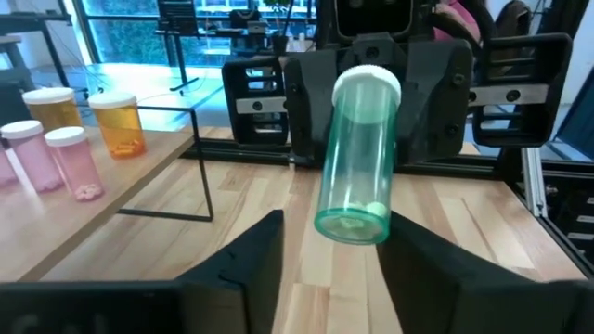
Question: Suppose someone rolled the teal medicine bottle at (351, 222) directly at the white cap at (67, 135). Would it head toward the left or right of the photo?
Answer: Left.

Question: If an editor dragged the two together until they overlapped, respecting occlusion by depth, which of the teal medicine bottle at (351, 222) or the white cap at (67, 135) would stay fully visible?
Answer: The teal medicine bottle.

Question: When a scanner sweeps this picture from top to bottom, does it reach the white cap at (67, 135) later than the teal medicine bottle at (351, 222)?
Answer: No.

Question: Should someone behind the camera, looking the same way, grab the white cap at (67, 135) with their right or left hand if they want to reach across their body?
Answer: Right.

